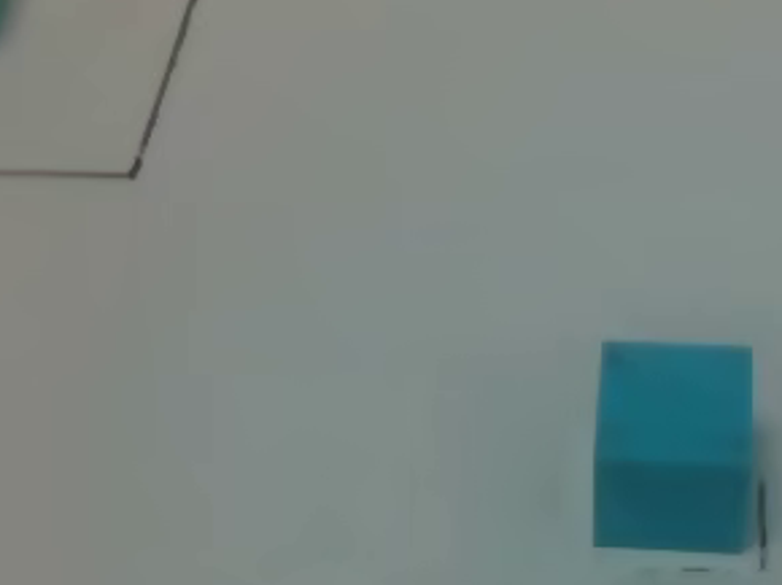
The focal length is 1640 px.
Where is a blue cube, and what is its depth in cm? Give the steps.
Pixel: (675, 443)
Edge pixels: (674, 346), (674, 548)
Apparent span = 548 − 346 = 202 px
Physical span ≈ 5.4 cm
Distance = focal length × physical span / apparent span = 1640 × 5.4 / 202 = 43.8 cm
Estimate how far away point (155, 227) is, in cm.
52.0
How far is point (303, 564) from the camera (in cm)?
43.9
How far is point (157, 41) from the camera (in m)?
0.576
